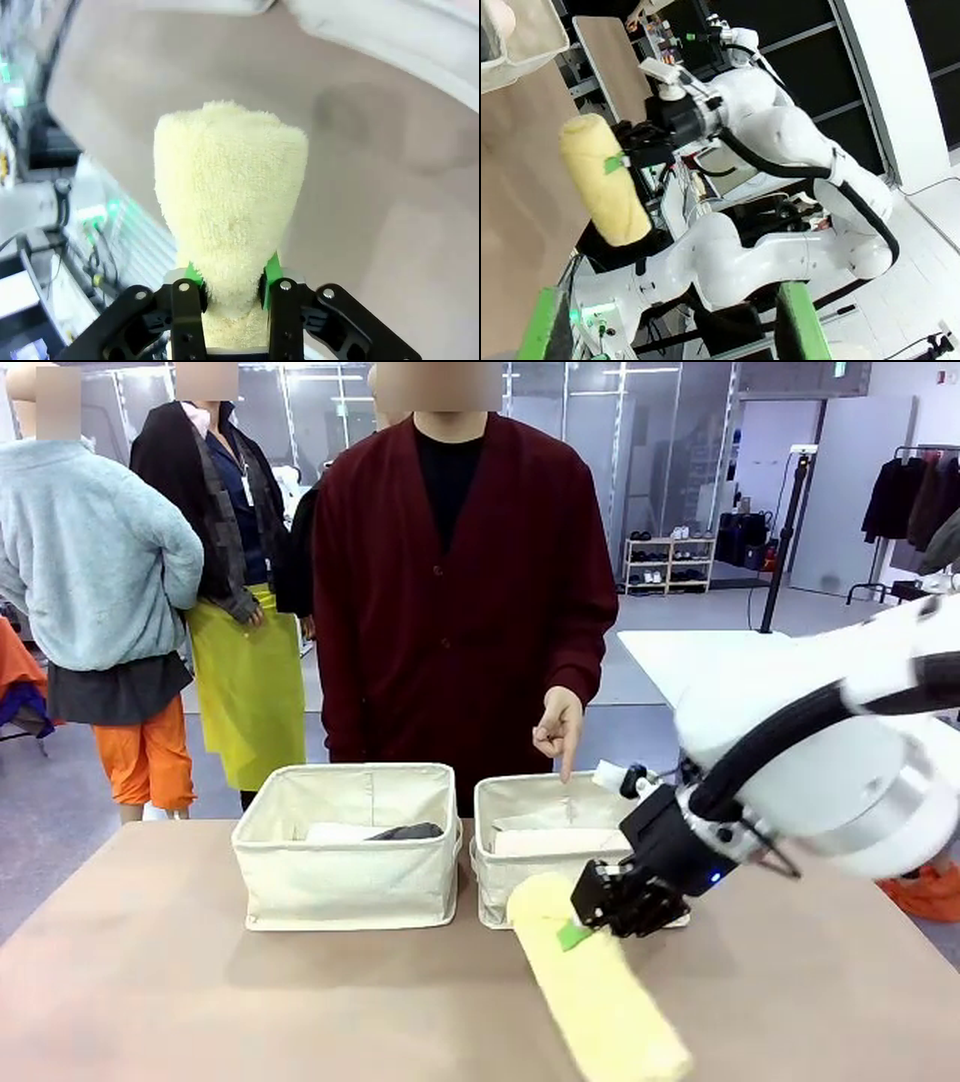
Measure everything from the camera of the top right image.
How far from the camera would you say the yellow roll seen at column 603, row 178 is?
A: 1.1ft
B: 2.3ft
B: 2.3ft
Which one is more distant from the lens: pixel column 516, row 66 or pixel column 822, row 152?
A: pixel column 516, row 66
B: pixel column 822, row 152
B: pixel column 822, row 152
Camera distance of pixel column 866, row 29?
A: 13.1ft
B: 8.4ft
A: 13.1ft
